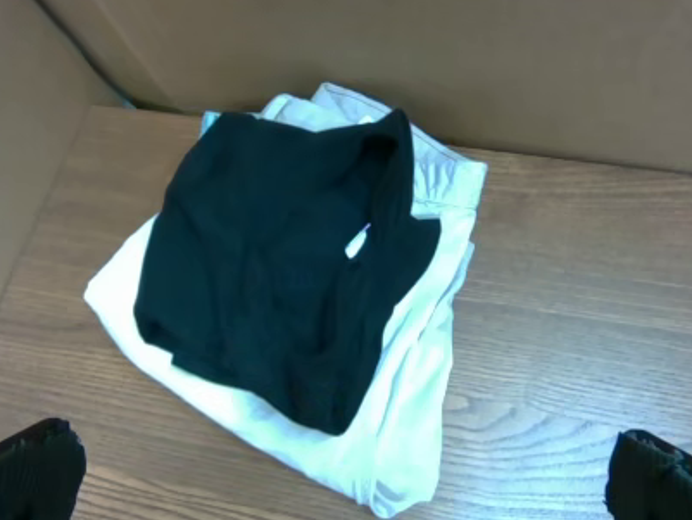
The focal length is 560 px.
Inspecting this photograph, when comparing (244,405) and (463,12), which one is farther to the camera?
(244,405)

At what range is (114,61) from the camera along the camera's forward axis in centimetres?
60.0

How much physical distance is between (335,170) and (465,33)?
14.4cm

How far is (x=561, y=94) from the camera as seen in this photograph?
0.473 metres

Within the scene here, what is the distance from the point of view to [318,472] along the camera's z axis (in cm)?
43.9

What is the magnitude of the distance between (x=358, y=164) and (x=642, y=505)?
37.8cm

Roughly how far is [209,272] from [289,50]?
213 mm

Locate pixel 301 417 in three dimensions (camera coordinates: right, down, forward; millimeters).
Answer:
(-32, 113, 406)

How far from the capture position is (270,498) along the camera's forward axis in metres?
0.470

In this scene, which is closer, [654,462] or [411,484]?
[654,462]

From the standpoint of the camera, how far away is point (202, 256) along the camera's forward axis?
0.445 meters

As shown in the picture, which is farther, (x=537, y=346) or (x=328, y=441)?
(x=537, y=346)

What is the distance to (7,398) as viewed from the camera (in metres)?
0.529

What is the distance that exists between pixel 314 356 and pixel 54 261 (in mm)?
345

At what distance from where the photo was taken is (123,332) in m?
0.470

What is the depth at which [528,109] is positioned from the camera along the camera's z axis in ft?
1.649

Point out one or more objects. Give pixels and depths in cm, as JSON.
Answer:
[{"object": "trousers", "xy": [396, 432], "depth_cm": 43.7}, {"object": "shirt", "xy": [275, 268], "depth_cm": 42.5}]

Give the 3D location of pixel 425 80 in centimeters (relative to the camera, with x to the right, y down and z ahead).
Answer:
(7.0, -16.0, 49.6)
